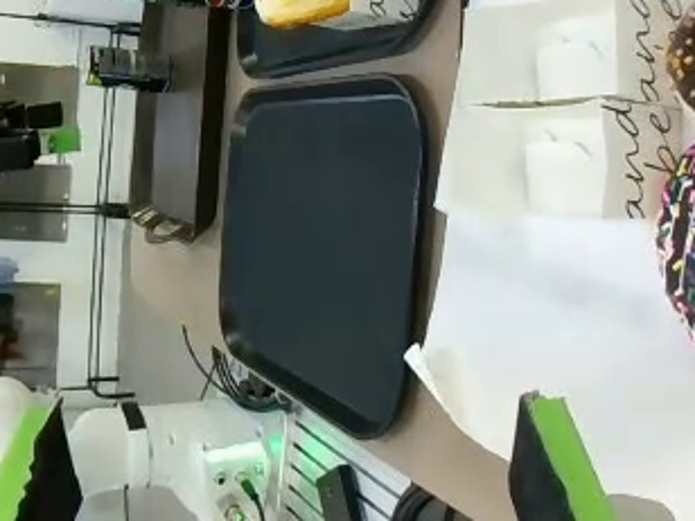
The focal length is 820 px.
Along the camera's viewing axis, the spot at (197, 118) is 36.9 inches out.
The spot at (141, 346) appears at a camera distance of 151.4 inches.
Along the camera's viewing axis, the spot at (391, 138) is 22.8 inches out.
